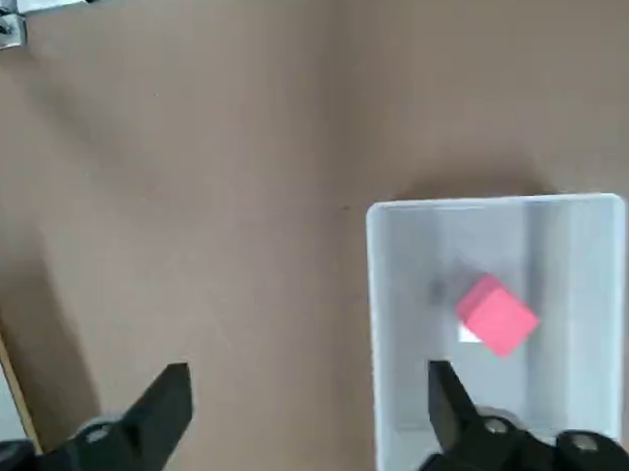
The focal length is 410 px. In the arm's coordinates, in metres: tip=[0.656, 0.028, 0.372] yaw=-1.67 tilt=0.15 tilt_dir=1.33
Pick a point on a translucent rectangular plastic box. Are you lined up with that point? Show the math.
Translucent rectangular plastic box: at (555, 247)
Going straight down, the gripper lands at: (370, 239)
Offset right in the image ≈ 0.218 m
Offset up in the image ≈ -0.007 m
Image right, in the arm's axes = (cos(yaw), sin(yaw)) = (cos(-1.67), sin(-1.67)) = (-0.099, -0.995)
Image up, in the arm's axes = (-sin(yaw), cos(yaw)) = (0.995, -0.099)
Move = offset right × image right + offset up × image up = 0.218 × (-0.099, -0.995) + (-0.007) × (0.995, -0.099) = (-0.029, -0.216) m
New position = tip + move = (0.656, 0.028) + (-0.029, -0.216) = (0.627, -0.188) m
Length of the move = √((-0.029)² + (-0.216)²) = 0.218 m
Lined up (within 0.02 m)? 0.218 ≥ 0.02, so no
